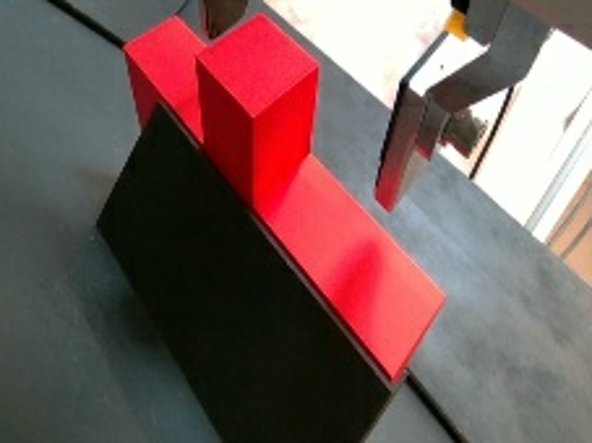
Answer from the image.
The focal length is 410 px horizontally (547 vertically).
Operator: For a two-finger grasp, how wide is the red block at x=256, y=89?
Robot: 4.8 cm
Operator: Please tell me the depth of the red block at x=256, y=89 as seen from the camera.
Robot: 12.8 cm
